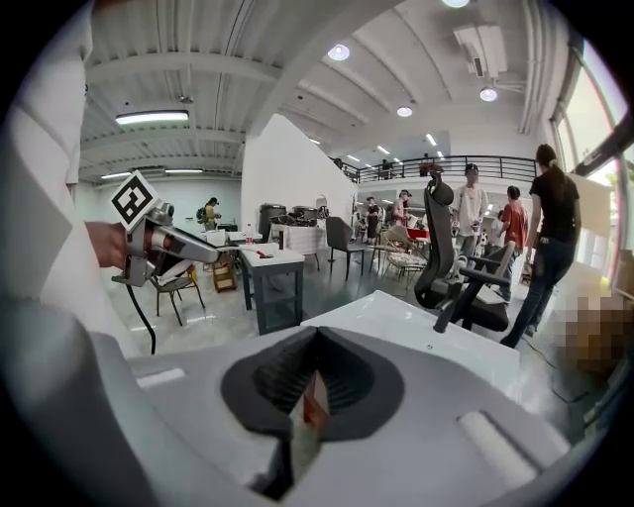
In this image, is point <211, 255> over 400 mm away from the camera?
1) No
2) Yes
1
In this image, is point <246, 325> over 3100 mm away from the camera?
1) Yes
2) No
2
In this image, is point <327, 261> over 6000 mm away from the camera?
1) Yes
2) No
2
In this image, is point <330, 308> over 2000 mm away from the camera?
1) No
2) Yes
1
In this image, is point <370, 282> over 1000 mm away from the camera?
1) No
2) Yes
2
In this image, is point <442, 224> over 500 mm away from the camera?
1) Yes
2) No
1
